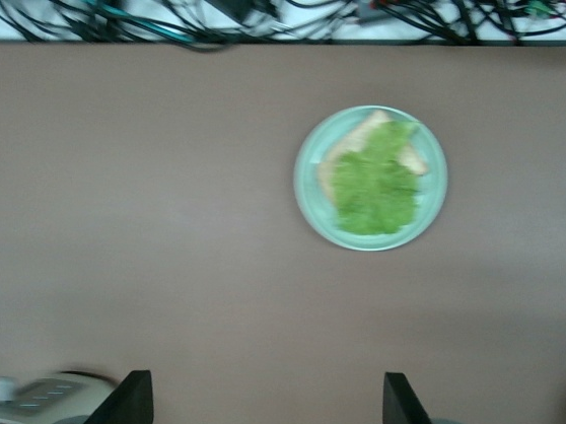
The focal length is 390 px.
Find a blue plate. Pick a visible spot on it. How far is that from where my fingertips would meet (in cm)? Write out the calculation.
Where the fingertips would meet: pixel (267, 396), depth ≈ 16.4 cm
Blue plate: pixel (320, 212), depth ≈ 55.1 cm
Ahead = object depth - fingertip depth = 55.1 - 16.4 = 38.7 cm
Right of the fingertips ≈ 4.9 cm
Down from the fingertips ≈ -11.2 cm
Distance = √(ahead² + right² + down²) = √(38.7² + 4.9² + (-11.2)²) = 40.6 cm
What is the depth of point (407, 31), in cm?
54.3
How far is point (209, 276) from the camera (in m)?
0.587
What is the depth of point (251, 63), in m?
0.573
